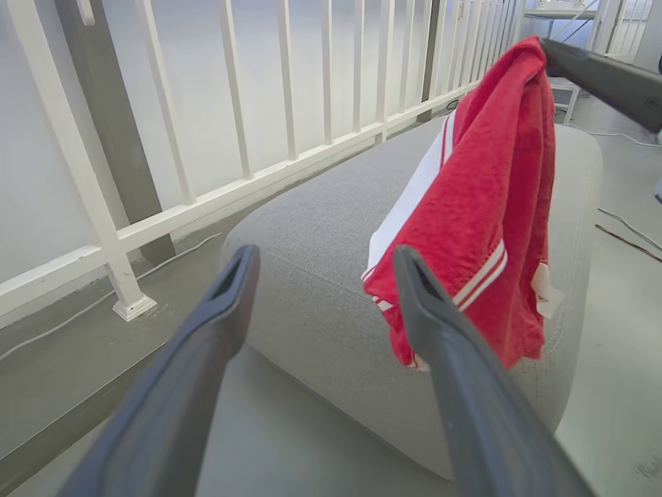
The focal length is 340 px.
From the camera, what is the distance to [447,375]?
0.249 ft

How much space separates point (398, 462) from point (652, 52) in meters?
4.02

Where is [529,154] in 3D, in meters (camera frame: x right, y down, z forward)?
(0.117, -0.056, 0.199)

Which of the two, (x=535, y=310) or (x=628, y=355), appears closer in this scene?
(x=535, y=310)

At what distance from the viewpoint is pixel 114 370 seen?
0.62 metres

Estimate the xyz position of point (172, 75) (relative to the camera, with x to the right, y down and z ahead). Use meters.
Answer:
(-0.425, -0.466, 0.857)

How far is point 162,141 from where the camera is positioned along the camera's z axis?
88.7 centimetres

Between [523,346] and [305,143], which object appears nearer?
[523,346]

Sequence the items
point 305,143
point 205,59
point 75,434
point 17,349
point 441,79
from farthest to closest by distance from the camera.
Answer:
point 441,79, point 305,143, point 205,59, point 17,349, point 75,434

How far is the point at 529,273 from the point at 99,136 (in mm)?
935

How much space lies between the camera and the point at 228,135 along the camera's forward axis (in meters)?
1.07

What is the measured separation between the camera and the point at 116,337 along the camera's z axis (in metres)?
0.69

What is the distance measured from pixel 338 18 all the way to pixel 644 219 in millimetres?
1322

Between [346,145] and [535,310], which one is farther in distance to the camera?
[346,145]

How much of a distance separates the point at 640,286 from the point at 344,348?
37.55 inches

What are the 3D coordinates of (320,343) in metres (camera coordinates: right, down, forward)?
(-0.016, 0.135, 0.483)

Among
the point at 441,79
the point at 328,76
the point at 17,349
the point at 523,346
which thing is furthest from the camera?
the point at 441,79

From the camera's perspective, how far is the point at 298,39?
41.06 inches

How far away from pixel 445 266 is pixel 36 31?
0.67 metres

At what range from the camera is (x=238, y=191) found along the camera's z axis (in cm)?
89.4

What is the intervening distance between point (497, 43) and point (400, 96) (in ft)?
4.37

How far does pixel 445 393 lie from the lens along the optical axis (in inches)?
3.03

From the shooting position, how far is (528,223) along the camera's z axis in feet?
0.71
